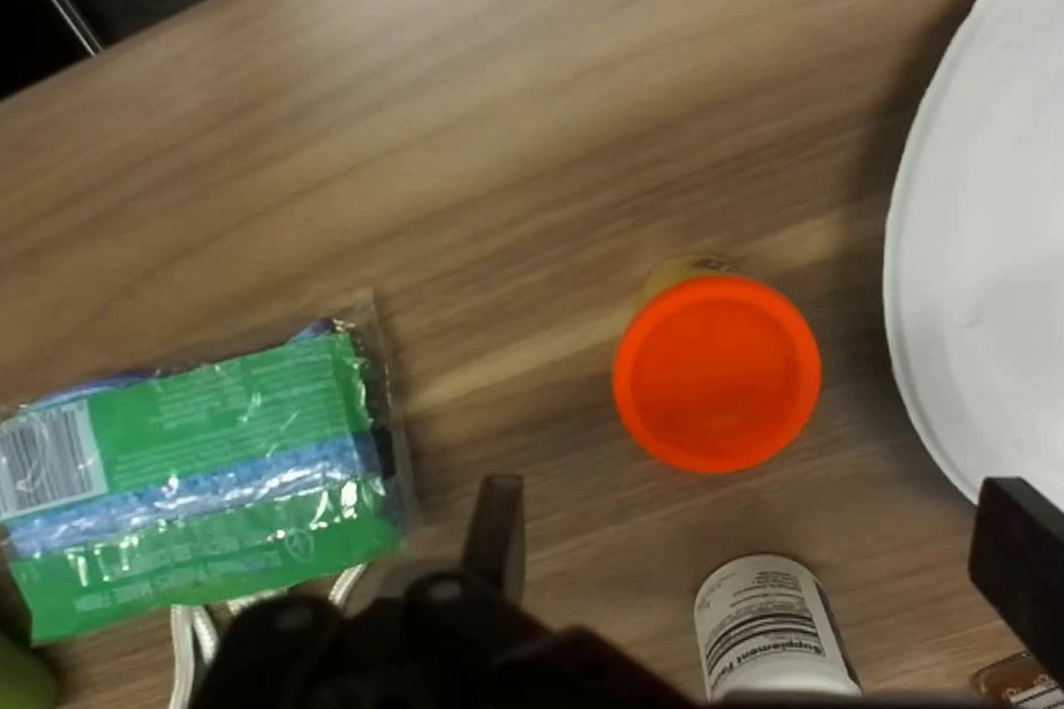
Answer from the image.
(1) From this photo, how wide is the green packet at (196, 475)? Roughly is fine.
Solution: 0.07 m
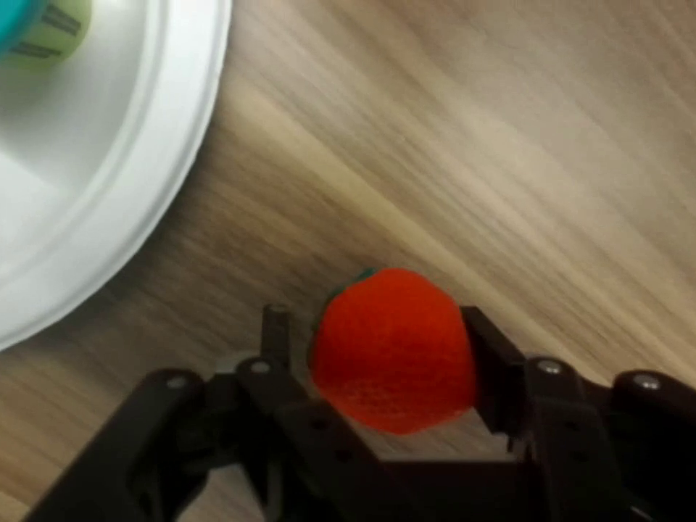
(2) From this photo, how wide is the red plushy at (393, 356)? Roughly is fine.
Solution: 0.04 m
